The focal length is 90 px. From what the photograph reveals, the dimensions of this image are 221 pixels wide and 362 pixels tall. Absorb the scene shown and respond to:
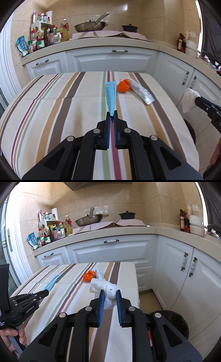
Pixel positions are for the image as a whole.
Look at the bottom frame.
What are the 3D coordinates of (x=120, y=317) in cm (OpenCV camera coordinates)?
(0.9, 4.3, 7.2)

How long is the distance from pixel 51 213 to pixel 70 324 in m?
1.193

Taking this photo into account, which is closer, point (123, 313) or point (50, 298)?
point (123, 313)

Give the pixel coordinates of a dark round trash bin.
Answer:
(174, 319)

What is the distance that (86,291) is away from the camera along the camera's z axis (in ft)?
0.924

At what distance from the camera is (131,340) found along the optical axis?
130 mm

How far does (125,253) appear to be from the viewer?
0.697 metres

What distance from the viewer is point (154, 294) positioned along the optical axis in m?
0.909

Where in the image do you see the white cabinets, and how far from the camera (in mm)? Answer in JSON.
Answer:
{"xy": [179, 272], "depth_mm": 432}

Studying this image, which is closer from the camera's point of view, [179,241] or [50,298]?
[50,298]

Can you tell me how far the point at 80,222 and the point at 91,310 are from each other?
90.3 centimetres

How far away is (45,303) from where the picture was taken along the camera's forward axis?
237 millimetres

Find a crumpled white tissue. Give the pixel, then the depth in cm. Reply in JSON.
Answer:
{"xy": [106, 287], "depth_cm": 13.0}

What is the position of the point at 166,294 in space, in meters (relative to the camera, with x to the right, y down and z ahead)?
(0.493, 0.208, 0.624)

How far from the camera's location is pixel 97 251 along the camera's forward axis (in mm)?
674

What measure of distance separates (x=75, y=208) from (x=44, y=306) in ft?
4.068

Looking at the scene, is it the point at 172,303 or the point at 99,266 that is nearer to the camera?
the point at 99,266

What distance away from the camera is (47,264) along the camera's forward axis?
0.676 meters

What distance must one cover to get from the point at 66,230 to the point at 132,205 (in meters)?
0.939

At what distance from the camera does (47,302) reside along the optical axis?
24.0 cm
